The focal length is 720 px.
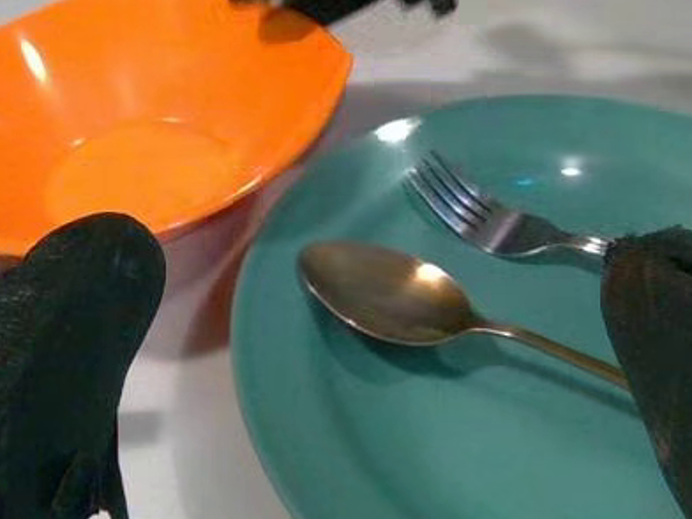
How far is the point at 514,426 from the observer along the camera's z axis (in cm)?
23.0

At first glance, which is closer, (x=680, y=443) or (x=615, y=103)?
(x=680, y=443)

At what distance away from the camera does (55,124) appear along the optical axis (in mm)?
334

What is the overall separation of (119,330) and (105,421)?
1.0 centimetres

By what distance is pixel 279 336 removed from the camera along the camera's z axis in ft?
0.778

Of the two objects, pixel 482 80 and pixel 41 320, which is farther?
pixel 482 80

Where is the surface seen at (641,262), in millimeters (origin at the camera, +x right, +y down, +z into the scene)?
(38, 0, 94)

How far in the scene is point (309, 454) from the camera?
21.2 centimetres

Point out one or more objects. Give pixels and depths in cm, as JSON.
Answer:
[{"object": "bowl", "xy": [106, 124], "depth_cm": 34.4}]

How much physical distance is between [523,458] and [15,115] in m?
0.262

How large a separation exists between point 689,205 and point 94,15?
0.280 metres

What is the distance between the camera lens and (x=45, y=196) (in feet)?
1.026

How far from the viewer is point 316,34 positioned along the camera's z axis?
295mm

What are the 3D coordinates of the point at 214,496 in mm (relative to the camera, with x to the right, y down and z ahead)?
(-39, 71, 221)

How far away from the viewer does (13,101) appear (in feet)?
1.065

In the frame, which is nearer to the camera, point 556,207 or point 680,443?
point 680,443

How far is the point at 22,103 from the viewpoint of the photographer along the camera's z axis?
1.073 ft
